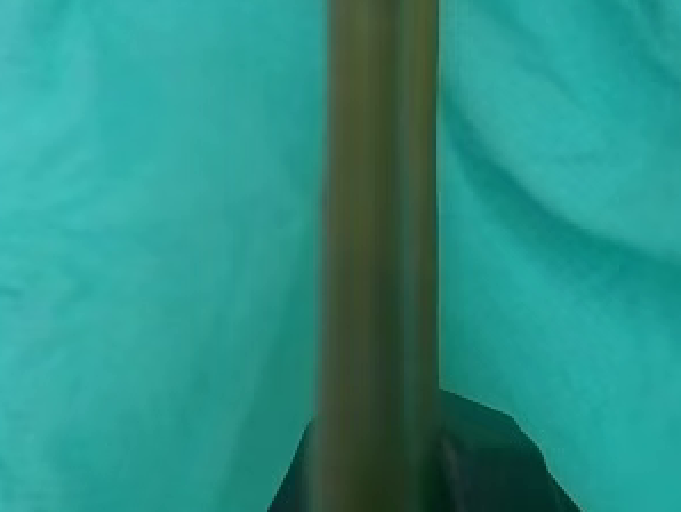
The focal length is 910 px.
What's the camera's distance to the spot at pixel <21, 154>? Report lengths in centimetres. about 16.9 centimetres
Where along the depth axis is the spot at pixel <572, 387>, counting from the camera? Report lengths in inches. about 4.7 inches
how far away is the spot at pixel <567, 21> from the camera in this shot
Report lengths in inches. about 5.3 inches
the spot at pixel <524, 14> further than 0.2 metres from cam no
